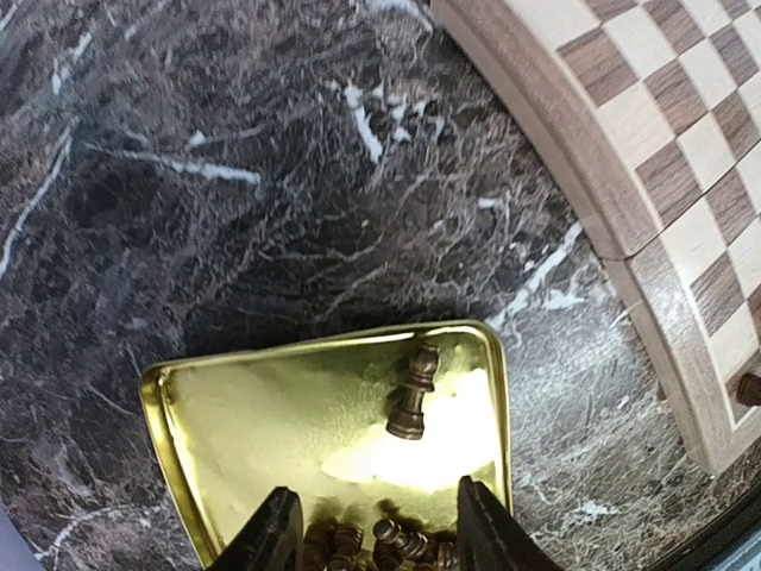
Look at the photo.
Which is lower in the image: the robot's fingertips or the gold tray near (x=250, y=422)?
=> the robot's fingertips
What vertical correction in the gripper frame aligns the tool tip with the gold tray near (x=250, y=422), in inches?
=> 2.0 inches down
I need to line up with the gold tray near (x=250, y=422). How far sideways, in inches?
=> 2.4 inches to the left
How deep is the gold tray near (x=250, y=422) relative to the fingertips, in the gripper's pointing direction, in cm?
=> around 8.1 centimetres
